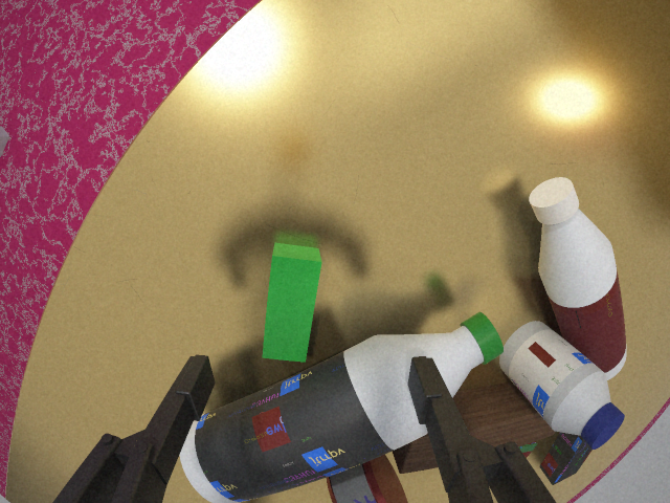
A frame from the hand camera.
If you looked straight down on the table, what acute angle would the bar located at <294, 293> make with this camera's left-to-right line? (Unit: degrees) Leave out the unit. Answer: 80
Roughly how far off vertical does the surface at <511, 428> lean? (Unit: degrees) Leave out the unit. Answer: 90
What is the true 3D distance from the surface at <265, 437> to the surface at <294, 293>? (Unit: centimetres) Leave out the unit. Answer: 8
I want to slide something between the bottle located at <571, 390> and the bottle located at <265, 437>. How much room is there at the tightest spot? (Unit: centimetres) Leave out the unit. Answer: 5
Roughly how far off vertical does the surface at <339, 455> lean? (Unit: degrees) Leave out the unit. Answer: 84
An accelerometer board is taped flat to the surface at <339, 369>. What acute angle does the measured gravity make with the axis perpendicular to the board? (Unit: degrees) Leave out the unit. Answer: 86
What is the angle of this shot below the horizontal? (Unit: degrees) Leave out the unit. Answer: 71
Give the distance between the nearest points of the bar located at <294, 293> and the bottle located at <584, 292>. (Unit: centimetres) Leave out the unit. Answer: 13
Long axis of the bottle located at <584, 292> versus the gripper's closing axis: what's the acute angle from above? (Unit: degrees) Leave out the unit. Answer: 51
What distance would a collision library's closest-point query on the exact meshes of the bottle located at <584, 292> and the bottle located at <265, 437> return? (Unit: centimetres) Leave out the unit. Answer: 5
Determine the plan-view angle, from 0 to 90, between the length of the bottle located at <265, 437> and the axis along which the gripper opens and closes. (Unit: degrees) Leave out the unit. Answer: 28
